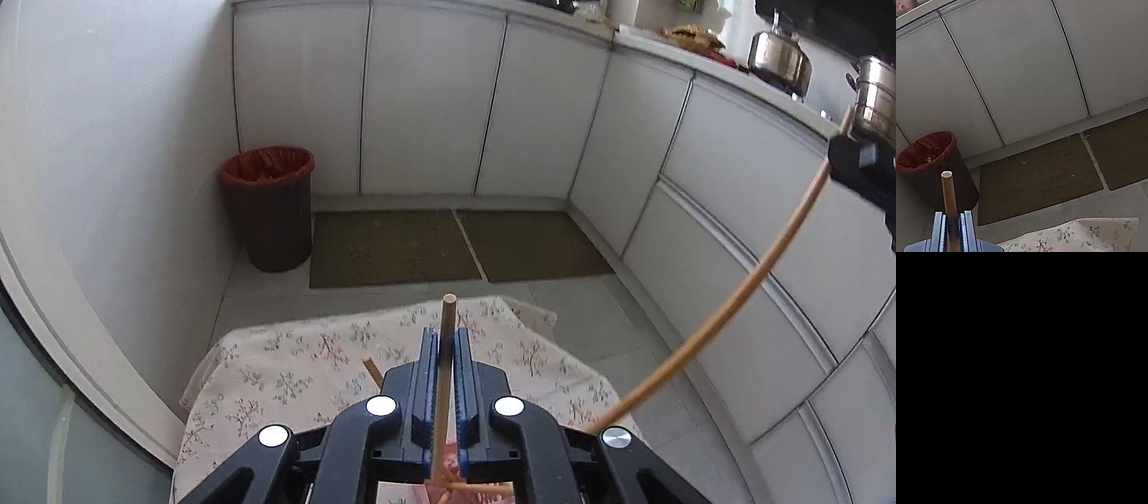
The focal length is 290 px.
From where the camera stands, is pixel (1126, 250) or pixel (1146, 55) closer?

pixel (1126, 250)

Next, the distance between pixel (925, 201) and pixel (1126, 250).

81.6cm

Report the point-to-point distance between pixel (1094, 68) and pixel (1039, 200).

56.3cm

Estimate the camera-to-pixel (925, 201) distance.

109.5cm

